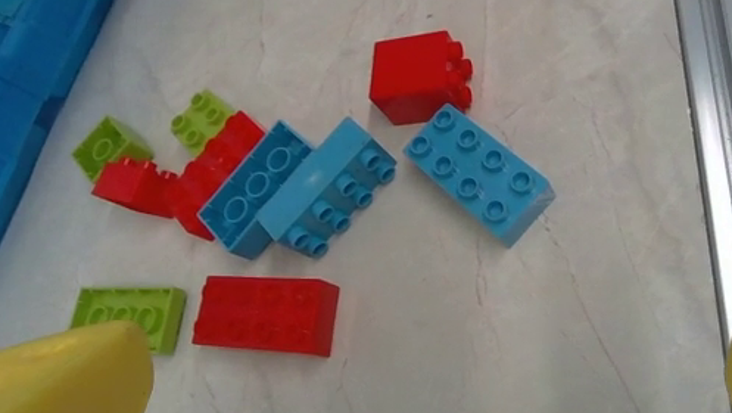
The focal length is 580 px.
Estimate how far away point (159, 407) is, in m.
0.277
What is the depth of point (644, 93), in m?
0.260
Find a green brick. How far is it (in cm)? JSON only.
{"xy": [155, 309], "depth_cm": 28.8}
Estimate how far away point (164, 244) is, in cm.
31.8
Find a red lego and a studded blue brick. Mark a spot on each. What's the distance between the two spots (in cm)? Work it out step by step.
Red lego: at (246, 311), depth ~ 26.2 cm
Studded blue brick: at (335, 182), depth ~ 26.3 cm
Gap in the image plane ~ 7.1 cm
Depth gap = 26.3 - 26.2 = 0.1 cm
Straight-line distance = sqrt(gap in the image plane**2 + depth gap**2) = sqrt(7.1**2 + 0.1**2) = 7.1 cm
